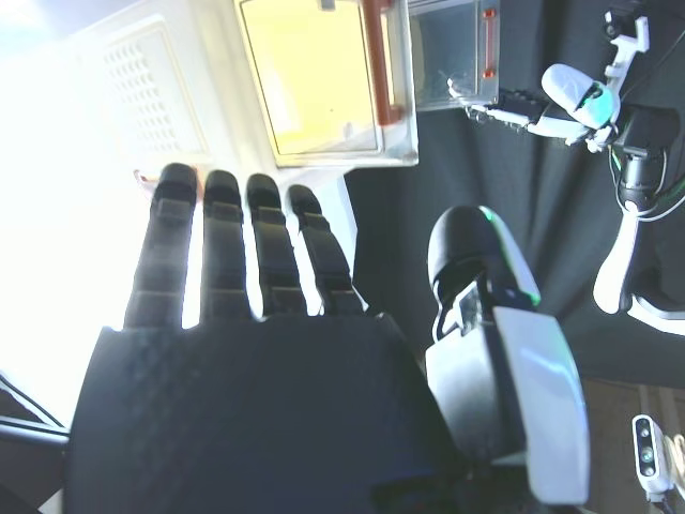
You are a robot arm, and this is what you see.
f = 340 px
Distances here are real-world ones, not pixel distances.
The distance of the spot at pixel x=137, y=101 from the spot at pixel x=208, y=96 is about 55 mm.
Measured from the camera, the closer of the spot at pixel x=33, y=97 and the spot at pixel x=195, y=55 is the spot at pixel x=195, y=55.
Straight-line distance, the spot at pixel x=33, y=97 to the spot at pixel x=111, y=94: 53 mm.
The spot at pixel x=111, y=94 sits 202 mm from the camera.
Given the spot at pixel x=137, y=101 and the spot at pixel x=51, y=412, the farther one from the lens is the spot at pixel x=51, y=412.
